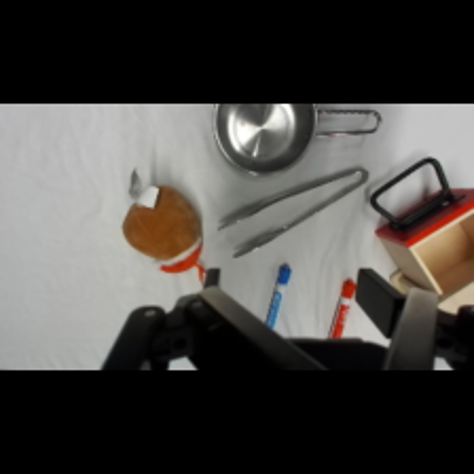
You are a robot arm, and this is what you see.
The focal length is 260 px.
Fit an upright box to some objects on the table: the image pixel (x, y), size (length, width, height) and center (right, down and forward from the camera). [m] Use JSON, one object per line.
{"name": "brown plush toy", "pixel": [161, 225], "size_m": [0.143, 0.092, 0.078], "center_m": [-0.091, -0.002, 0.377]}

